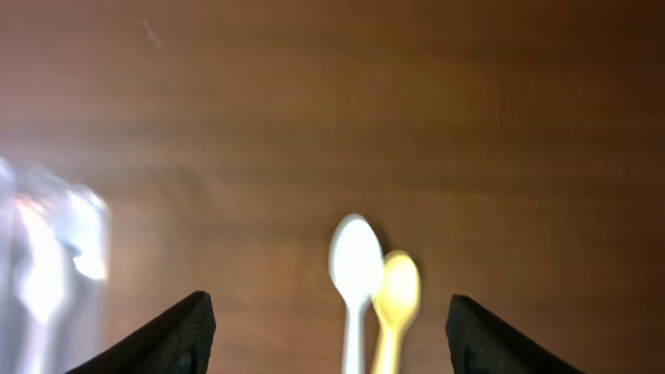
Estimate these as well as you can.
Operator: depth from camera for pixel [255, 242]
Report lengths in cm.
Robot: 26.6 cm.
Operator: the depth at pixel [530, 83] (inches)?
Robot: 11.6 in.
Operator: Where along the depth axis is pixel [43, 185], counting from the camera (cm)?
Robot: 26.7 cm.
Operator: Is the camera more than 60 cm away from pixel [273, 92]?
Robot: No.
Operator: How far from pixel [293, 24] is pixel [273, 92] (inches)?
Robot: 2.6 in.
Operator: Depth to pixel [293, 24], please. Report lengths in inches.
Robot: 11.7 in.
